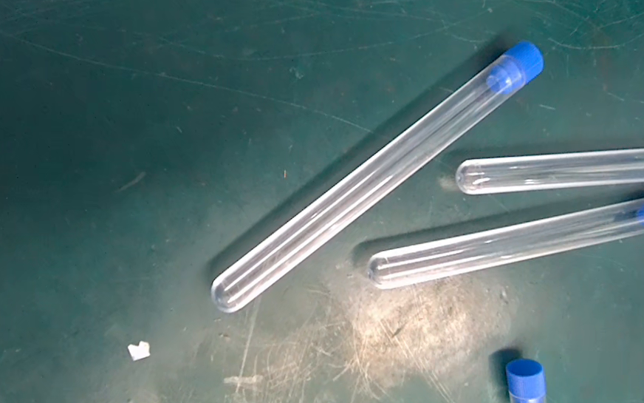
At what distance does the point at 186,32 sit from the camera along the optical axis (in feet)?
0.562

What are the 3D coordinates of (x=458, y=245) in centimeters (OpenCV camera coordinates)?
(5.8, 1.7, 21.4)

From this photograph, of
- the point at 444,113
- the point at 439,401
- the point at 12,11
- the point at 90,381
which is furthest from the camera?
the point at 439,401

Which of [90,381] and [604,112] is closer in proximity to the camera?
[90,381]

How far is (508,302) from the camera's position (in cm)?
22.7

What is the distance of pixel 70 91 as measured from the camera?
0.164 metres

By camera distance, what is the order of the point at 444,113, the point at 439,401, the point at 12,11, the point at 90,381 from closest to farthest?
the point at 12,11 < the point at 90,381 < the point at 444,113 < the point at 439,401

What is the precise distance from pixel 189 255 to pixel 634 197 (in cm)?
20.6

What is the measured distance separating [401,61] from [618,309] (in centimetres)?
15.8

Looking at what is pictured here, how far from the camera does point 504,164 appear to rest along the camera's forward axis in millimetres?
215

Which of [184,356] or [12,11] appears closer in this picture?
[12,11]

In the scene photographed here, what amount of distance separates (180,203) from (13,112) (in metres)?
0.061

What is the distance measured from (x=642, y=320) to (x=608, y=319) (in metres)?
0.021

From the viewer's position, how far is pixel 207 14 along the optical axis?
17.2cm

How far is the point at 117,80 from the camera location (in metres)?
0.168

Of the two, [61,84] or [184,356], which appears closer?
[61,84]

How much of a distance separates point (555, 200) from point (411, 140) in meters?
0.076

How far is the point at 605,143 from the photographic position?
0.231 m

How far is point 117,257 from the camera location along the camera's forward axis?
0.580 feet

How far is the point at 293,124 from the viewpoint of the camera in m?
0.187

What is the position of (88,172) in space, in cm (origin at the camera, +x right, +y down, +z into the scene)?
(-8.0, -1.0, 16.9)

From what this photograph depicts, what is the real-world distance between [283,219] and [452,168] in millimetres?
74

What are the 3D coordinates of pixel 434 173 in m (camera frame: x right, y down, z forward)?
(0.047, -0.011, 0.207)
